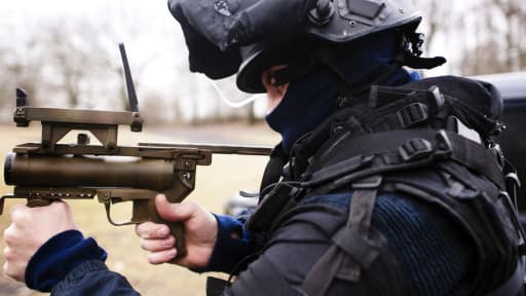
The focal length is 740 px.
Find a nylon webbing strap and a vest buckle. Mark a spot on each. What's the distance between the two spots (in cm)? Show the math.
Nylon webbing strap: pixel (402, 143), depth ≈ 106.5 cm
Vest buckle: pixel (415, 149), depth ≈ 104.4 cm
Offset in the image plane ≈ 1.7 cm
Depth offset = 106.5 - 104.4 = 2.1 cm
Total distance = √(offset in the image plane² + depth offset²) = √(1.7² + 2.1²) = 2.7 cm
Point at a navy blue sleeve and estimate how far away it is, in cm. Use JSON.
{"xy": [60, 259], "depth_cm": 113.0}
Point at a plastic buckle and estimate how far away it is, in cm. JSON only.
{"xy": [412, 114], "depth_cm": 109.4}
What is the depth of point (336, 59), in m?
1.23
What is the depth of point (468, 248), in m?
1.03
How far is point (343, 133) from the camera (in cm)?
112.9
